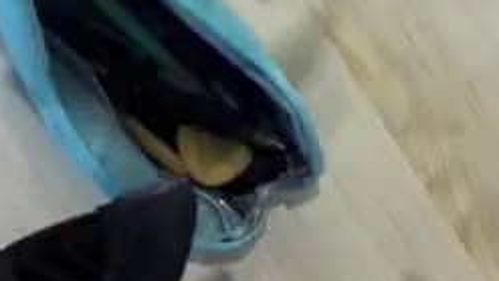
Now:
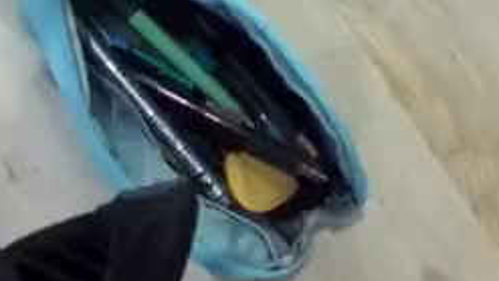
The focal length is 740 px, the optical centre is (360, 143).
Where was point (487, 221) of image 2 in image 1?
[442, 199]
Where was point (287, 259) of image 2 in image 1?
[240, 231]
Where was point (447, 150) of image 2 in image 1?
[402, 127]
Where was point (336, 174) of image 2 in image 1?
[291, 147]
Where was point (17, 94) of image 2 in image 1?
out of view
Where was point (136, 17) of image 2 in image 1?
out of view
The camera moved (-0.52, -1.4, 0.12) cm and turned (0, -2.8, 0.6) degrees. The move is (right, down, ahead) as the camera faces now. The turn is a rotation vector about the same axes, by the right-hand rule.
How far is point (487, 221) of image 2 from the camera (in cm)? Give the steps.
Match in image 1: (442, 199)
Lens distortion: small
With the camera's turn undone = (442, 199) rotated by (0, 2.8, -0.6) degrees = (479, 198)
Disparity in y = 198 - 221 = -23 px
Pixels from centre = 198 - 143 = 55 px
Depth = (focal length · move down - pixels from centre · move ahead) / disparity = (740 · (-1.4) - 55 · 0.12) / (-23) = (-1036 - 6.6) / (-23) = -1042.6 / (-23) = 45.3 cm
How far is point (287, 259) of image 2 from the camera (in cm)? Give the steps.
Match in image 1: (240, 231)
Lens distortion: small
With the camera's turn undone = (240, 231) rotated by (0, 2.8, -0.6) degrees = (278, 231)
Disparity in y = 231 - 259 = -28 px
Pixels from centre = 231 - 143 = 88 px
Depth = (focal length · move down - pixels from centre · move ahead) / disparity = (740 · (-1.4) - 88 · 0.12) / (-28) = (-1036 - 10.56) / (-28) = -1046.56 / (-28) = 37.4 cm
